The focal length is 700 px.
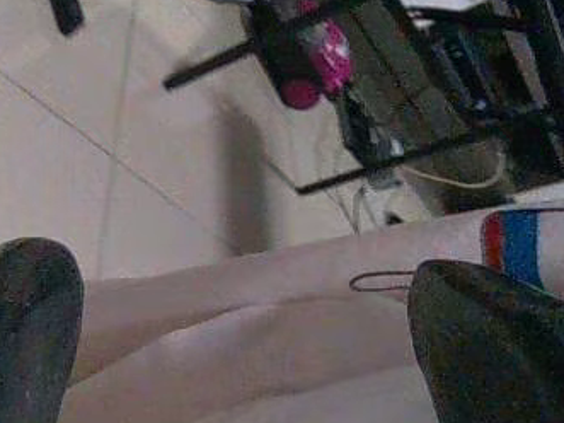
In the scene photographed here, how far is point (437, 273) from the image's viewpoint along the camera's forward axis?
101 mm

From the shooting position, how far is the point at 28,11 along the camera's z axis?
102.0cm

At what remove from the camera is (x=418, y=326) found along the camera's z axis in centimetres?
10.8

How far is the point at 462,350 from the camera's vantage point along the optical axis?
0.09 m

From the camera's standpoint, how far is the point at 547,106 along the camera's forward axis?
98.6 centimetres

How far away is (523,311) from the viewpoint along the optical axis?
81 mm

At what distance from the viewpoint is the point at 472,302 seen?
87 millimetres

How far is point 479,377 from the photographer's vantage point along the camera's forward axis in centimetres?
8.5

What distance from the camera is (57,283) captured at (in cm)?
8.9
